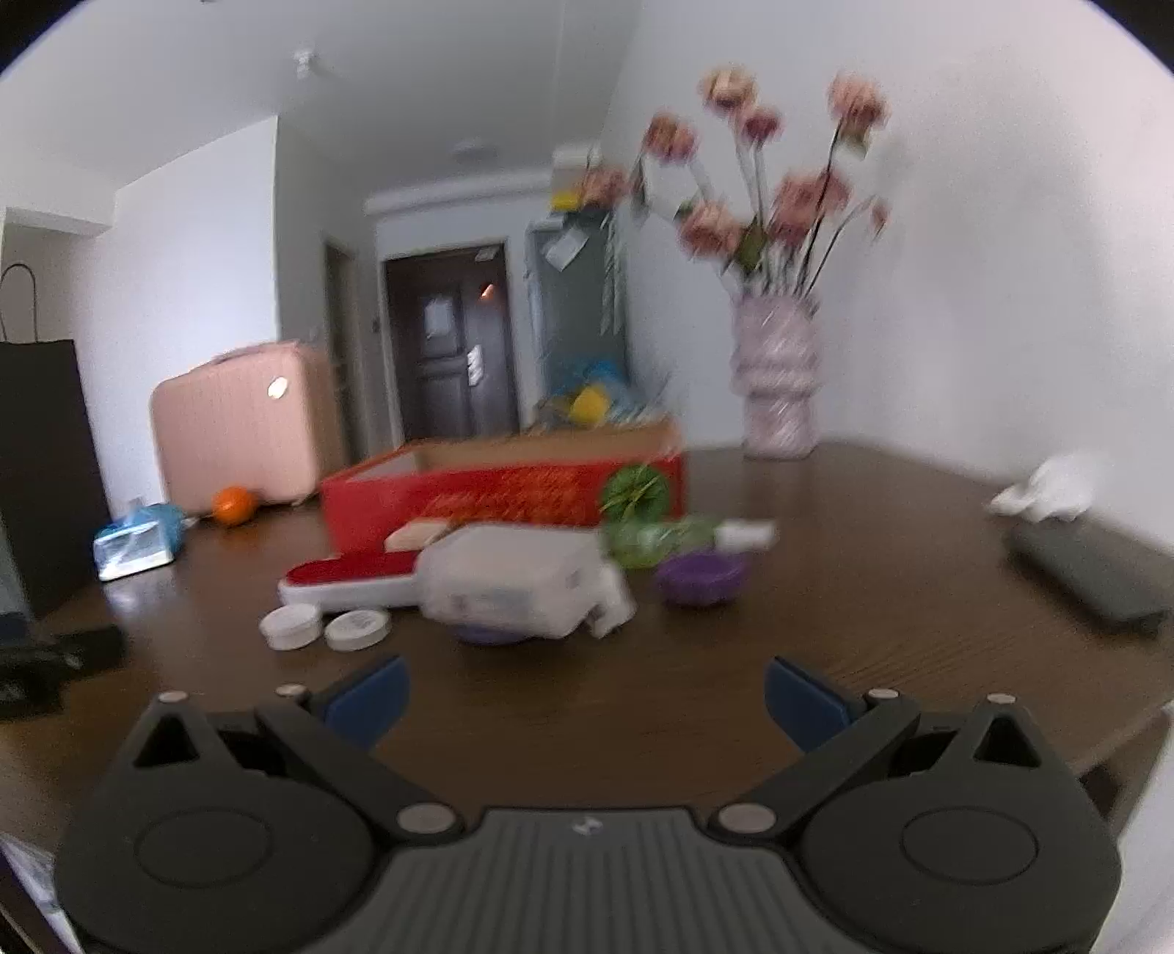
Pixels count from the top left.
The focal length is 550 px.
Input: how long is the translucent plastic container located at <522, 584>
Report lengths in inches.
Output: 4.7in.
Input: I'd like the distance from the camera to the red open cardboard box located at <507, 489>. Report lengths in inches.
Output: 17.5in.
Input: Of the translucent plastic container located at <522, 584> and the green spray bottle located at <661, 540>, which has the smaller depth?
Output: The translucent plastic container.
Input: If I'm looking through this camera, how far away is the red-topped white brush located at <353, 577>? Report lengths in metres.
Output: 0.344m.
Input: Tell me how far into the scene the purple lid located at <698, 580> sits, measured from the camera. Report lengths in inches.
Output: 12.2in.
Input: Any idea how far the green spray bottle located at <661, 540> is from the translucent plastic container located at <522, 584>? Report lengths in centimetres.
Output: 14.9cm.
